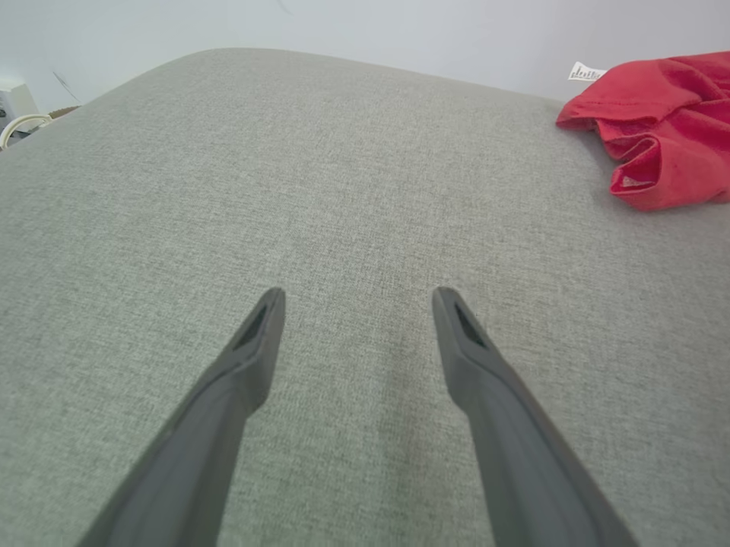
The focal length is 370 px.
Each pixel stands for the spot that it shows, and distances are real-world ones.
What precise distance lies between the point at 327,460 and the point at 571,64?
0.567m

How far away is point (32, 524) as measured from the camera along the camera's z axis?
97 millimetres

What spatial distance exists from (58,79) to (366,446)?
2.746 feet

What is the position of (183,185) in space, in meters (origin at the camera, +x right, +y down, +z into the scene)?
(-0.093, -0.045, 0.187)

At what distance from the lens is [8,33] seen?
584mm

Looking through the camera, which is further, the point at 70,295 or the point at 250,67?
the point at 250,67

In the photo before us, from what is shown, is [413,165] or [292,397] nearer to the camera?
[292,397]

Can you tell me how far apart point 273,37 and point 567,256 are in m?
0.532

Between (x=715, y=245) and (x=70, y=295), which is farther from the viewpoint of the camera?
(x=715, y=245)

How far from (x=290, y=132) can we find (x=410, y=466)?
0.647 feet

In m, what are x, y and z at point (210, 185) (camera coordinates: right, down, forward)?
(-0.079, -0.045, 0.188)

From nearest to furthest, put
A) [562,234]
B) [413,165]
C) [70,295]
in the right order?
1. [70,295]
2. [562,234]
3. [413,165]

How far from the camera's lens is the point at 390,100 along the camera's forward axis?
277mm

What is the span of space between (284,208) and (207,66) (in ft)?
0.721

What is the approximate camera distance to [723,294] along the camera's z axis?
16.8cm

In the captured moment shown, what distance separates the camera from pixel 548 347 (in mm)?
143

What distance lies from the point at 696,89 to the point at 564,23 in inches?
10.81

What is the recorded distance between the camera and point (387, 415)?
12.4 centimetres

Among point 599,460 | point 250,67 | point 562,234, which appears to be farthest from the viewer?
point 250,67

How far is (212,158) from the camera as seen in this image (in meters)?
0.205

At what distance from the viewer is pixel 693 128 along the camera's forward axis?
0.791ft

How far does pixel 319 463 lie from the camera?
11.3cm

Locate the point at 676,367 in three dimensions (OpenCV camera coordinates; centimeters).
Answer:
(12.3, 3.7, 14.2)
